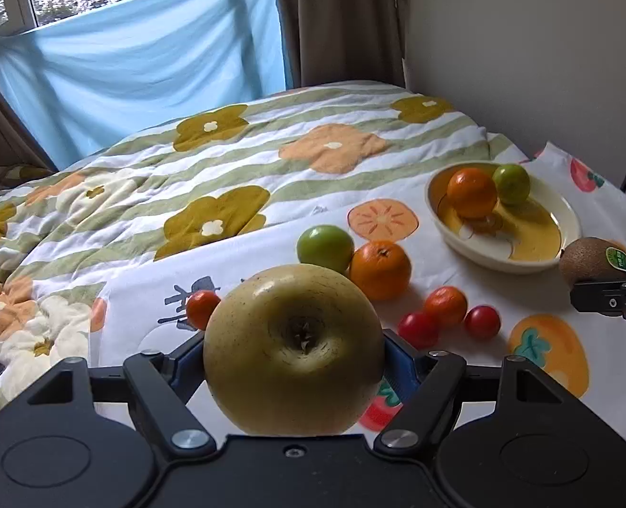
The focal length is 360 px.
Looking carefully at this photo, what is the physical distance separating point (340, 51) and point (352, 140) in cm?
71.3

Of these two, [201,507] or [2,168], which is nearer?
[201,507]

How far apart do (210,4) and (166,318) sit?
146.5cm

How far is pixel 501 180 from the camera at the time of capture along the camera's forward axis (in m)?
0.39

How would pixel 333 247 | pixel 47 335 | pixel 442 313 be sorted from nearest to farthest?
pixel 442 313 → pixel 333 247 → pixel 47 335

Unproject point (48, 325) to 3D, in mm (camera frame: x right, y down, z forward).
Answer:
(-563, 153, 593)

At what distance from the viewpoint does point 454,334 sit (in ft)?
0.97

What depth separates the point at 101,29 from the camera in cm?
107.2

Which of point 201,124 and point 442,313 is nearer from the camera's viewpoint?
point 442,313

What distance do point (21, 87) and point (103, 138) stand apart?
1.668 feet

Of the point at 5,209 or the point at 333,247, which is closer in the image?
the point at 333,247

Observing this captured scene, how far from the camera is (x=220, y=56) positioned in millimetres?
1375

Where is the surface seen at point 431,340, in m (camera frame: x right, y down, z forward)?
(0.099, 0.072, 0.280)

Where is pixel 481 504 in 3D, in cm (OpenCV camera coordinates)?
(2.7, 3.9, 4.1)

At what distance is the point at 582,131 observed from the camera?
752 mm

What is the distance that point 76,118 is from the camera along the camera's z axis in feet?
4.11

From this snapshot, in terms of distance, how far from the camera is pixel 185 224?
777 millimetres

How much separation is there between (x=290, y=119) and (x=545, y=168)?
825mm

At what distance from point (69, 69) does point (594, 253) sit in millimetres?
1732

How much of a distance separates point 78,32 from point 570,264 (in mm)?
1710

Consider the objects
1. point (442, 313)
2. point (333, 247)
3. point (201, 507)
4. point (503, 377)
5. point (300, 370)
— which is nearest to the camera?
point (201, 507)

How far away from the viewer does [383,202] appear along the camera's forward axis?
0.45 metres

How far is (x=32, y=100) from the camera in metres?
1.10
